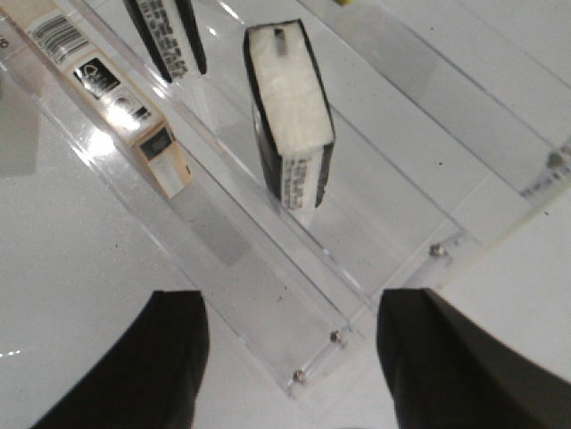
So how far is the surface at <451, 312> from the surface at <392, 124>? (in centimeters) The distance is about 24.7 cm.
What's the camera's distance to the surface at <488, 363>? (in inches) Somewhere near 3.1 in.
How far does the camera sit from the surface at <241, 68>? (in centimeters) 33.4 cm.
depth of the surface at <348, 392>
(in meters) It's 0.270 m away.
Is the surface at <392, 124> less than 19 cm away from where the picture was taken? No.
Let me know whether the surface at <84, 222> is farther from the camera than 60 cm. No.
